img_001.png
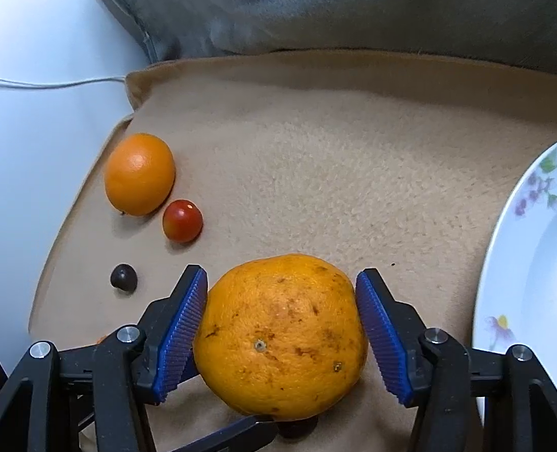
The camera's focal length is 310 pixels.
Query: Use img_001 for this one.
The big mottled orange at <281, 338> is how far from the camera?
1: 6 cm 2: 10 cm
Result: 2
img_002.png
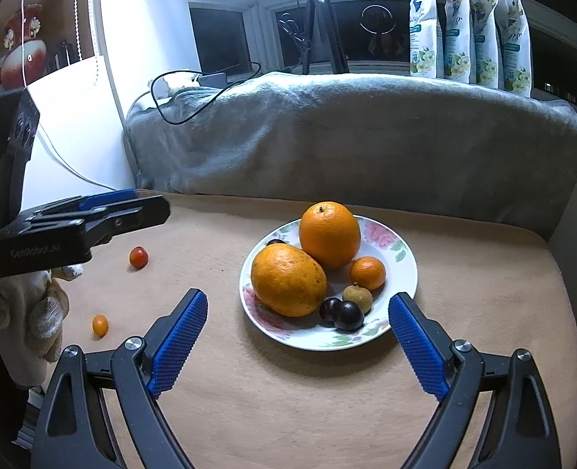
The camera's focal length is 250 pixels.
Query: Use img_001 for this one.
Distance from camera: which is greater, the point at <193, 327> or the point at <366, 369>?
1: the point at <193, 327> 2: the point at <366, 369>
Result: 2
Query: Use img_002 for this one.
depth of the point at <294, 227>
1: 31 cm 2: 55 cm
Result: 1
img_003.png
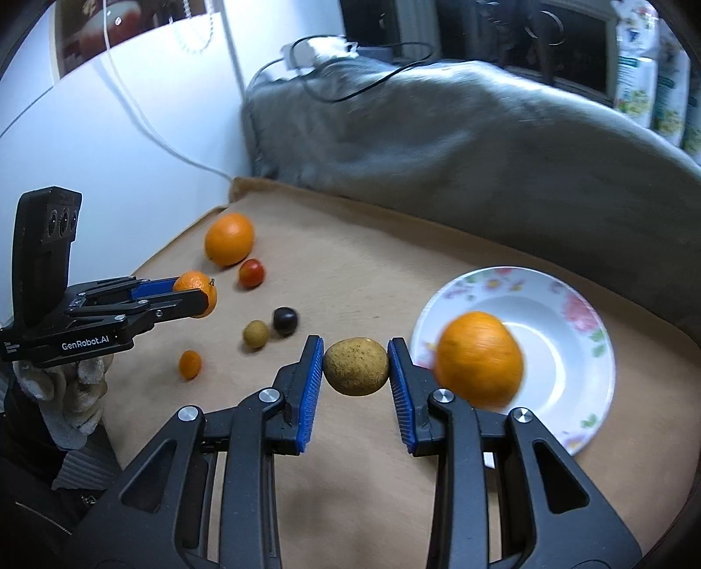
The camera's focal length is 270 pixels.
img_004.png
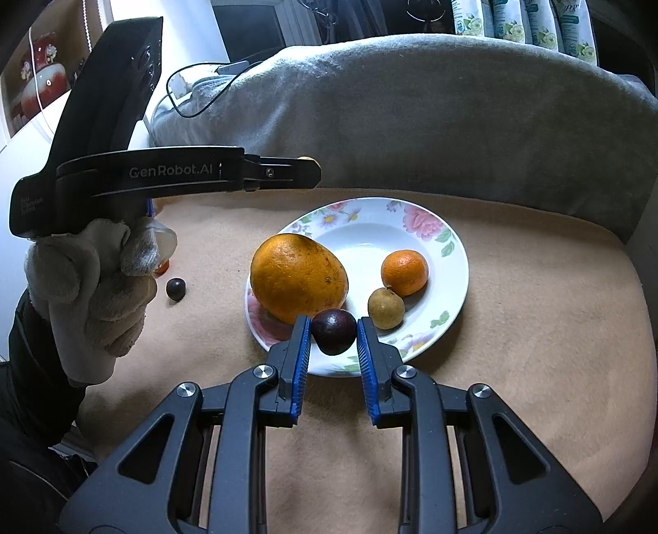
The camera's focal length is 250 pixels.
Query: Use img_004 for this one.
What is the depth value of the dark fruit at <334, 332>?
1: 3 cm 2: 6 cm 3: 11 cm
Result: 3
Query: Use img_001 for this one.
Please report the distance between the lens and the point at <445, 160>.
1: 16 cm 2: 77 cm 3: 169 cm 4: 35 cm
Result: 1
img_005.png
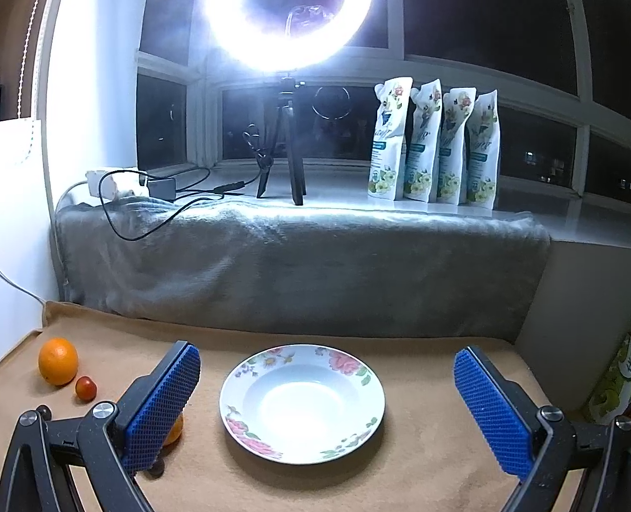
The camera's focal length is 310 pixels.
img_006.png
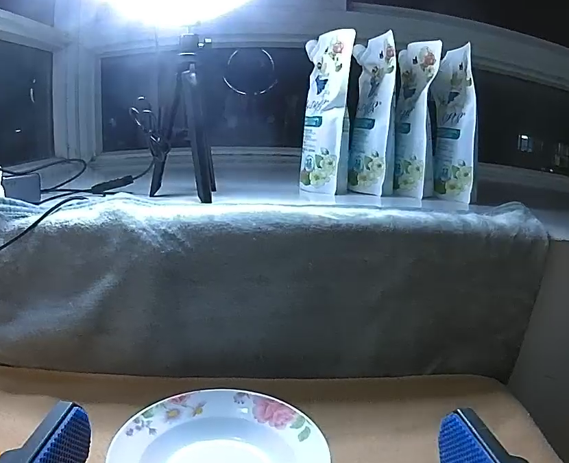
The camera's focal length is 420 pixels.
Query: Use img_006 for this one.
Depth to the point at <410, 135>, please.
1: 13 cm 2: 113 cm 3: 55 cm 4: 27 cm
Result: 3
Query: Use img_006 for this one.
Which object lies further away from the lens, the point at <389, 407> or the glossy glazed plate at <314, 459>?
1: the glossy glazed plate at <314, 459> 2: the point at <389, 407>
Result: 2
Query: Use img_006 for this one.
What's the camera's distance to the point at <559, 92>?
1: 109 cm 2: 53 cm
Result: 1
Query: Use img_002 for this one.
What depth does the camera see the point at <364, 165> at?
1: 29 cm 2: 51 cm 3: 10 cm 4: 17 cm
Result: 1
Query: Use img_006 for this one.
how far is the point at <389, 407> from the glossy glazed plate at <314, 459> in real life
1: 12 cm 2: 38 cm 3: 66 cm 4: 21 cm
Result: 1
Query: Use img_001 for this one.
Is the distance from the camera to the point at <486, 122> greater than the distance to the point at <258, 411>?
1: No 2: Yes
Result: 2
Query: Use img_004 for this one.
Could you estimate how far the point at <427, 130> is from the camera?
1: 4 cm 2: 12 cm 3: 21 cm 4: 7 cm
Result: 3
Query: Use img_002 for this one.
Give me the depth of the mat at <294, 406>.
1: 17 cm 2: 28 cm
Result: 1
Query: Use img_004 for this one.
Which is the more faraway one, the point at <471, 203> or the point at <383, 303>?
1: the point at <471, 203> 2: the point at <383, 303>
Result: 1
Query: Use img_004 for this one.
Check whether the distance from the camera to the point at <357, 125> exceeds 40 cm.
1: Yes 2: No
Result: 2
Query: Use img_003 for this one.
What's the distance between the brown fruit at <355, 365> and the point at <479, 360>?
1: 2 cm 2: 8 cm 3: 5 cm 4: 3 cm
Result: 2
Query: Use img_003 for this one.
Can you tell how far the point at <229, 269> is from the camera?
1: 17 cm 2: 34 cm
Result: 2
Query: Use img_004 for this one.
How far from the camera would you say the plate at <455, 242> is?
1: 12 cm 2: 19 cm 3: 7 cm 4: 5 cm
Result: 2
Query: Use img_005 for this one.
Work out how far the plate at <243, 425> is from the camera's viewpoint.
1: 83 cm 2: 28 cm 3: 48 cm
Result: 2
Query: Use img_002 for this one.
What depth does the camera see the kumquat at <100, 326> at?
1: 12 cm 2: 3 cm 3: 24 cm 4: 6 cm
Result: 3
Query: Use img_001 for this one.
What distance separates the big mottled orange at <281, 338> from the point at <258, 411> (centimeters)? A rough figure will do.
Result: 3 cm
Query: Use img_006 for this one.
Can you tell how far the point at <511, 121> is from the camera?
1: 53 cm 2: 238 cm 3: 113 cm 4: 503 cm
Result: 3
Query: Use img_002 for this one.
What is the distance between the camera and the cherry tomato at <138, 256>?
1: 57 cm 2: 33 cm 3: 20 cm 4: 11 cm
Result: 2
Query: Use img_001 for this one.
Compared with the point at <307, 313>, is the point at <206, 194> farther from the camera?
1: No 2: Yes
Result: 2
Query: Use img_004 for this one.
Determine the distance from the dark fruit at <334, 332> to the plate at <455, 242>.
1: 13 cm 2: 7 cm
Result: 1
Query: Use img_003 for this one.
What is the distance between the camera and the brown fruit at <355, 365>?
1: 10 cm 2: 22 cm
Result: 1
